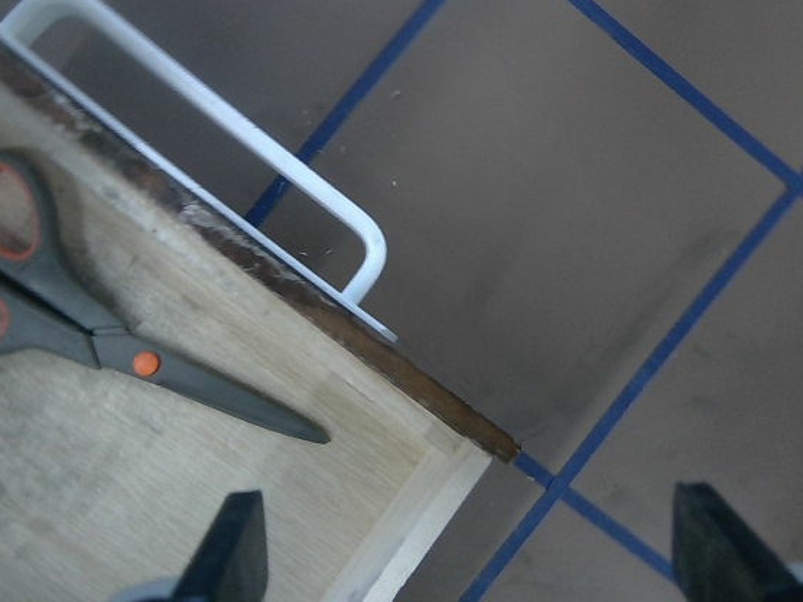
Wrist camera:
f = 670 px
What's the approach distance from the fingertips to the white plastic bar handle?
A: 0.226m B: 0.098m C: 0.149m
B
I need to line up with the white plastic bar handle. How far sideways?
A: right: 0.144m B: left: 0.144m
B
Would the scissors at (18,298) remain out ahead of the end effector after it moves 0.19m forward?
A: No B: Yes
A
As the gripper's camera sees it, which way, up or down, to aim at the white plastic bar handle?
A: up B: down
A
How far should the hand move laterally to line up with the scissors at (18,298)?
A: right: 0.169m B: left: 0.169m
B
